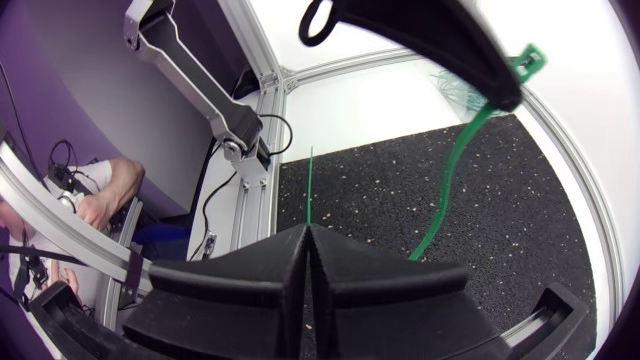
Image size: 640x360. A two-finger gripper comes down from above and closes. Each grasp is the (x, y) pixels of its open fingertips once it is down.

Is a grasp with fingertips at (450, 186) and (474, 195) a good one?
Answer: No

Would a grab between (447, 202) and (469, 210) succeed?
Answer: No

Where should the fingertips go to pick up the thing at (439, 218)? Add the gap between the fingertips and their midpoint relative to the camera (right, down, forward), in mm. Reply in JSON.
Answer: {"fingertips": [[426, 166], [467, 181]], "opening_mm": 54, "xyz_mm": [157, 6, 227]}

